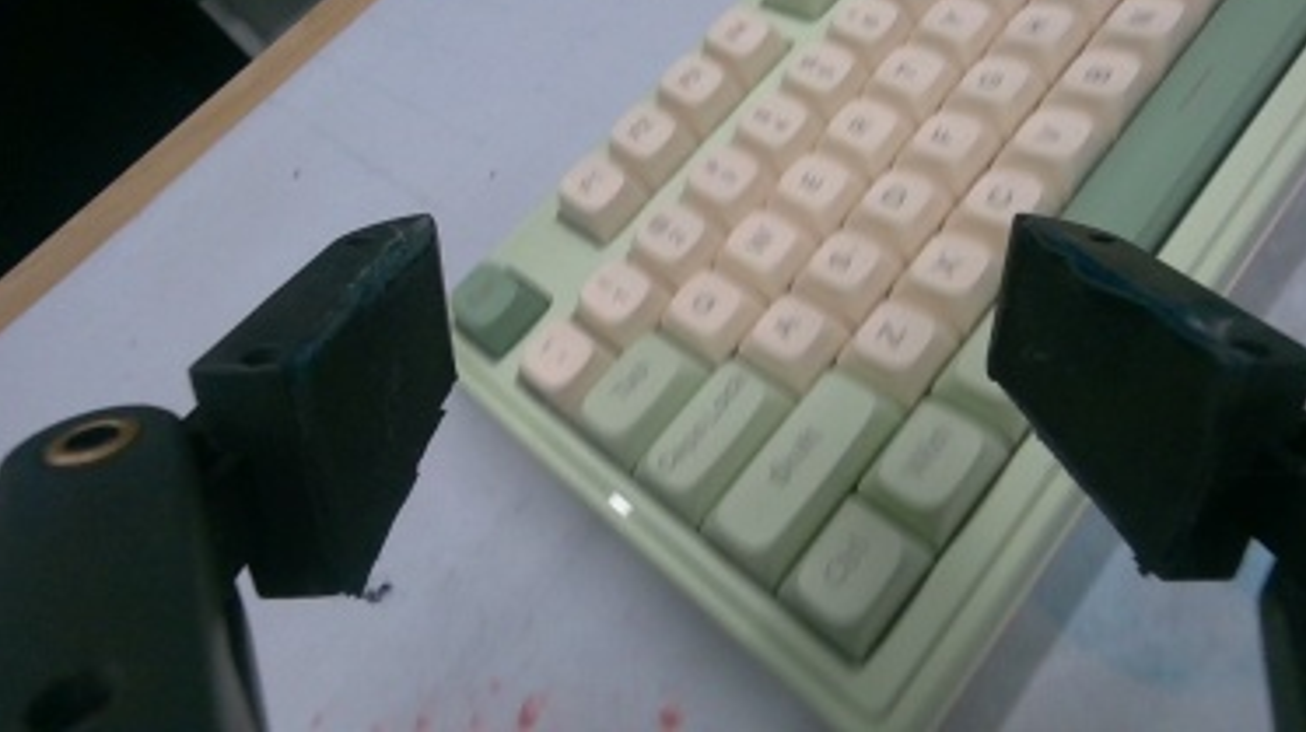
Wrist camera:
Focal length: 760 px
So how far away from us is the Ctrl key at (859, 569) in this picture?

12.6 cm

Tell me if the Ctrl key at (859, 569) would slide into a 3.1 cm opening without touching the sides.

Yes

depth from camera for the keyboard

16.6 cm

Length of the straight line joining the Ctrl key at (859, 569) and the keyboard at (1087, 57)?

12.2 cm

